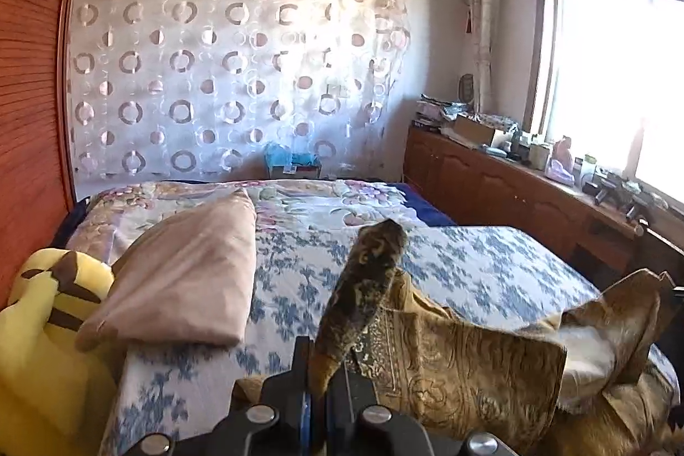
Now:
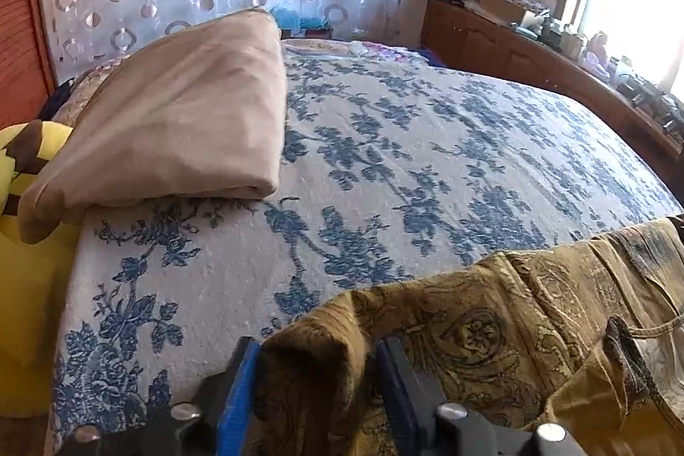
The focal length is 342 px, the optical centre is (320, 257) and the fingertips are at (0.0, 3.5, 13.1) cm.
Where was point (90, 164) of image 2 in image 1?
[134, 315]
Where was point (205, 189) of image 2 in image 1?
[202, 339]
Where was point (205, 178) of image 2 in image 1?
[202, 334]
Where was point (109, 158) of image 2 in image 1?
[146, 314]
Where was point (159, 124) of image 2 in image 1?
[174, 297]
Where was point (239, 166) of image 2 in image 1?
[221, 328]
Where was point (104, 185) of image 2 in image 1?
[144, 330]
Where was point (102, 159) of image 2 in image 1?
[141, 314]
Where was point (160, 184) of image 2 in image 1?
[177, 334]
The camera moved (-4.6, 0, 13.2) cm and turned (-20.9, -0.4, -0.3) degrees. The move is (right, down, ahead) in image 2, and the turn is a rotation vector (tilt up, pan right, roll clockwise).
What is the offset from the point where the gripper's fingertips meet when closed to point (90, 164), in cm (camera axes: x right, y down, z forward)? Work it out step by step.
Match in image 1: (134, 315)
Lens distortion: too large to triangulate
Estimated depth ≈ 14.7 cm
Right of the camera ≈ -12.2 cm
Down from the camera ≈ -5.0 cm
Offset = (right, down, depth) − fingertips = (-12.2, -5.0, 14.7) − (0.0, 3.5, 13.1) = (-12.2, -8.5, 1.6) cm
Would closing now pinch that exact spot? no
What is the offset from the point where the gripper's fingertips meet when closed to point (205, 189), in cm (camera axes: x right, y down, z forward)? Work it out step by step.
Match in image 1: (202, 339)
Lens distortion: too large to triangulate
Estimated depth ≈ 15.9 cm
Right of the camera ≈ -5.6 cm
Down from the camera ≈ -3.4 cm
Offset = (right, down, depth) − fingertips = (-5.6, -3.4, 15.9) − (0.0, 3.5, 13.1) = (-5.6, -6.9, 2.8) cm
Would closing now pinch that exact spot? no
